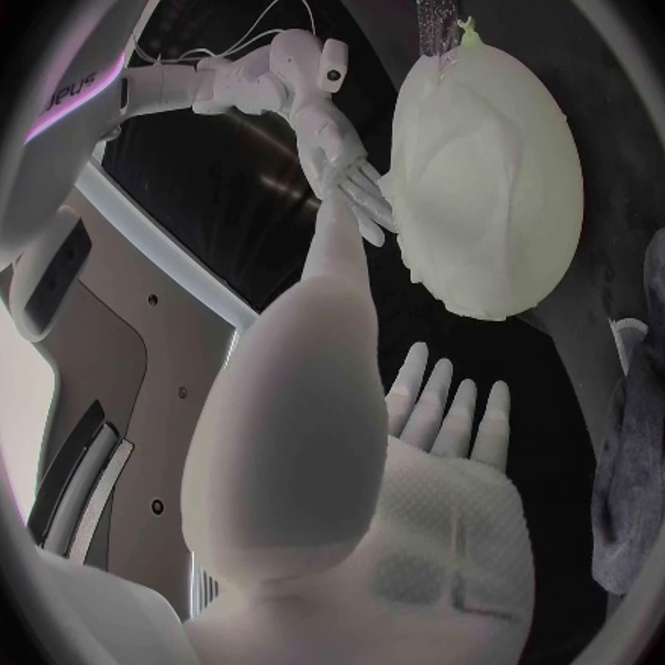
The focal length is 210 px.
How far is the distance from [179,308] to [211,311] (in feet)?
0.802

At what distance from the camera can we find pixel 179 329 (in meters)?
1.193

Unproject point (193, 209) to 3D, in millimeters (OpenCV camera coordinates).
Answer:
(-938, -653, 1111)

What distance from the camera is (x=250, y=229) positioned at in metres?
1.270

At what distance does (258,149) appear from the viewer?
36.09 inches

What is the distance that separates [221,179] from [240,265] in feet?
1.835

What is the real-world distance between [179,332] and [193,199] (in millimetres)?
708

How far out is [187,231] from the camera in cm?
121.1

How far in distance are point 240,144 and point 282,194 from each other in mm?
347

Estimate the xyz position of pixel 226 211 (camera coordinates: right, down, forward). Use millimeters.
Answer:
(-695, -628, 1158)

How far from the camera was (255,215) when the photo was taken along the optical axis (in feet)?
3.942

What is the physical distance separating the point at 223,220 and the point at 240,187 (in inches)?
9.62

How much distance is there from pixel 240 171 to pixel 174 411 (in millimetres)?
1235

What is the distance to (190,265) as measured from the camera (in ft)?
4.274

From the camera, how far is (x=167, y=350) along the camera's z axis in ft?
3.624

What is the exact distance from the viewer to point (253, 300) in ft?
5.555

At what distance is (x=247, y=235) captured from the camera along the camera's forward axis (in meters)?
1.298

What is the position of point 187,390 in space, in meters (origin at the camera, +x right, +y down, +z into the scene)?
(-0.974, 0.299, 1.163)
